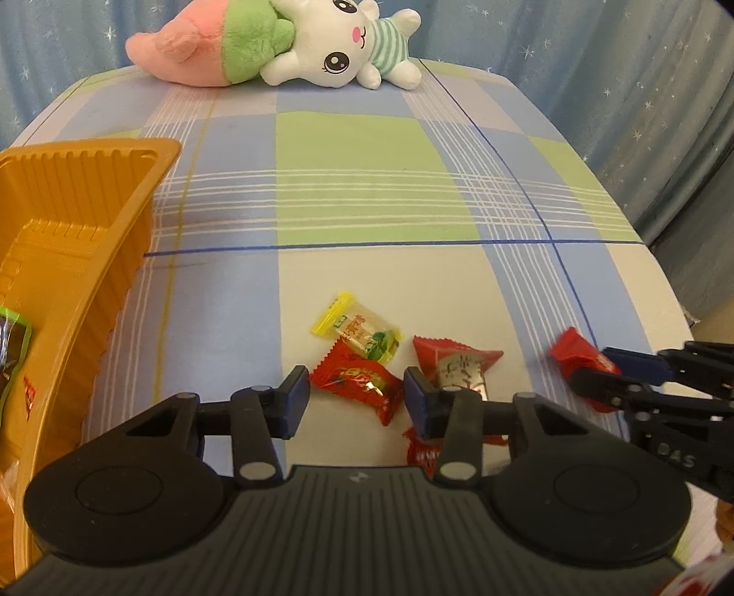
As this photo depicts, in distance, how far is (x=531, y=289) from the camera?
227 millimetres

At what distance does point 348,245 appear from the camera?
0.740 ft

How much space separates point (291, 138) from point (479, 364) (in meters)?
0.245

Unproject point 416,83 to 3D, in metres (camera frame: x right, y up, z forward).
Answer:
(0.071, 0.253, 0.360)

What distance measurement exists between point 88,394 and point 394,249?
0.706 feet

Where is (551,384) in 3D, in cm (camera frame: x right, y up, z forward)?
(12.4, -6.1, 18.9)

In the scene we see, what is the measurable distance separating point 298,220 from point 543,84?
29.13 inches

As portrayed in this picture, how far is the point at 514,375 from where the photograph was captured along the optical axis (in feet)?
0.622

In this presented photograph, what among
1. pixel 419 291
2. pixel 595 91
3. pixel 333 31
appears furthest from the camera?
pixel 595 91

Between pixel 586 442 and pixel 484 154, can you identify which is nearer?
pixel 586 442

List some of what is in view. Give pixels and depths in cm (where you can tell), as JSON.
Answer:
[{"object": "red-and-gold candy", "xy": [362, 383], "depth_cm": 16.1}, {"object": "pink carrot", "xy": [187, 43], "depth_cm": 23.9}, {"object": "red-and-silver candy", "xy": [458, 361], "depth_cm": 16.1}, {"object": "yellow-green candy", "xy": [362, 328], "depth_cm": 18.3}, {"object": "green-edged packet", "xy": [14, 344]}, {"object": "orange ribbed tray", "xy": [114, 256]}]

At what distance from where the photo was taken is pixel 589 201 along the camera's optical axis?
30.4 centimetres

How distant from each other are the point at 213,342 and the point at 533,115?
496 mm

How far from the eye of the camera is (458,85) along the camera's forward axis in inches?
16.33

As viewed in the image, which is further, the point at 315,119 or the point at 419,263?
the point at 315,119

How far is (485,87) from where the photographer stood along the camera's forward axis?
43.3 cm

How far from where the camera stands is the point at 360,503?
5.2 cm

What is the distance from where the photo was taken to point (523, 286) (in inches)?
8.93
